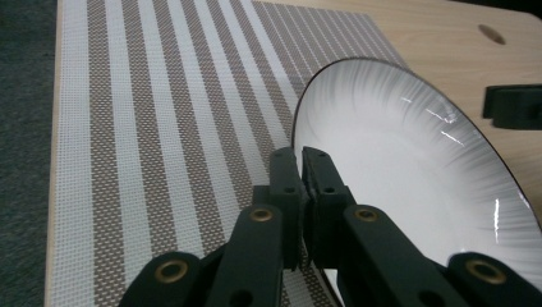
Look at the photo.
- What depth would a depth sensor at the camera report for the spot at pixel (61, 247), in mm?
- 119 mm
- Depth to the spot at pixel (42, 151), please. Answer in mm.
- 765 mm
- From this vantage point, how far off is the spot at pixel (251, 154), in mm?
- 174 mm
- Of the two, the spot at pixel (364, 50) and the spot at pixel (423, 146), which is closest to the camera?
- the spot at pixel (423, 146)
- how far away is the spot at pixel (251, 154) from the spot at pixel (423, 146)
Answer in mm.
- 131 mm
- The spot at pixel (60, 205) is less than 200 mm from camera, true? Answer yes or no.
- yes
- Estimate depth: the spot at pixel (494, 228). Answer in mm.
- 183 mm
- Now find how far the spot at pixel (494, 228) is from the spot at pixel (60, 205). Answer in mm.
- 253 mm
